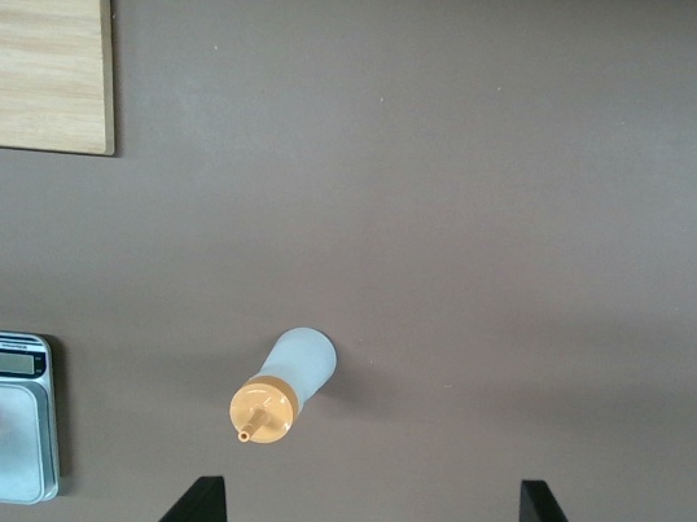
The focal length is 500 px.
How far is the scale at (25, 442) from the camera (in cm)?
58.3
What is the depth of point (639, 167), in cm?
51.1
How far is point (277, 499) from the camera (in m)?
0.601
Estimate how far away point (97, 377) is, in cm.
57.7
